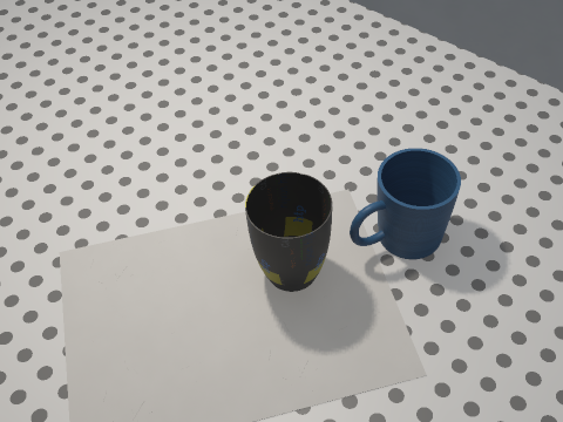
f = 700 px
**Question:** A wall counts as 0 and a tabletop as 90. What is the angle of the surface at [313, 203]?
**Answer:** 3 deg

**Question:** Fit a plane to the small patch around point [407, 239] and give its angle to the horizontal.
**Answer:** 85 deg

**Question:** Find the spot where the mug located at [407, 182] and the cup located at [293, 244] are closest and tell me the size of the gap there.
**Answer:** 2.3 centimetres

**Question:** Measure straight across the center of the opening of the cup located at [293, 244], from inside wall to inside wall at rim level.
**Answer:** 8.5 centimetres

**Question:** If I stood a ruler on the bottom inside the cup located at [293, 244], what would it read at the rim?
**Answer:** 11.5 centimetres

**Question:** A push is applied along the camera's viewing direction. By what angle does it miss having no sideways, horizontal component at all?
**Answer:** 40 deg

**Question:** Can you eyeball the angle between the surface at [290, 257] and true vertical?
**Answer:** 2 deg

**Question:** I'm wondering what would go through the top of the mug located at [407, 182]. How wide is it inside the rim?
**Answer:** 8.1 centimetres

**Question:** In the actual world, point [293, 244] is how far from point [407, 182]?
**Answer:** 19.3 centimetres

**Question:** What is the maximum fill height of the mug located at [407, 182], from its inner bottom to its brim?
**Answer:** 9.4 centimetres

